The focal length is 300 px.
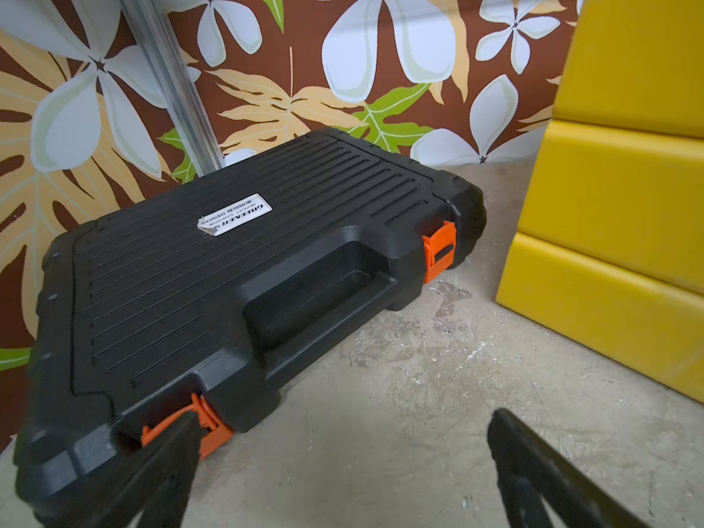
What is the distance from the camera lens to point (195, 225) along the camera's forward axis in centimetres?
28.0

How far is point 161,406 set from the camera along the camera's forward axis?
16.4 centimetres

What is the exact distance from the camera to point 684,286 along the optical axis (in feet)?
0.536

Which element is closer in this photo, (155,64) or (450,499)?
(450,499)

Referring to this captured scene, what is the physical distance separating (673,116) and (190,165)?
0.579 metres

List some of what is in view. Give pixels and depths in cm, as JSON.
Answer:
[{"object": "black tool case", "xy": [249, 274], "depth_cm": 22.2}]

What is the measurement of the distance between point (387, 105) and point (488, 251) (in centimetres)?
26.9

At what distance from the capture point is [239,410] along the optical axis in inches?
7.51

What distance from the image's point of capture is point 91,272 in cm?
24.7

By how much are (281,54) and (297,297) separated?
0.365 meters

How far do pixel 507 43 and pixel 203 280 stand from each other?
45.2 cm

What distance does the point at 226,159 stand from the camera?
544 mm

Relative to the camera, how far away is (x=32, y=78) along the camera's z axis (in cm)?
28.8

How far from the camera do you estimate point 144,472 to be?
7.0 centimetres

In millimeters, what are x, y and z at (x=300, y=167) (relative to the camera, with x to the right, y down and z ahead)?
(-60, -105, 342)

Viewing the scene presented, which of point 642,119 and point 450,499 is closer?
point 642,119

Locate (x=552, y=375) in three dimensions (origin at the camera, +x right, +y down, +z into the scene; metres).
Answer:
(0.147, 0.077, 0.221)

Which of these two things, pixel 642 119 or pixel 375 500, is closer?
pixel 642 119
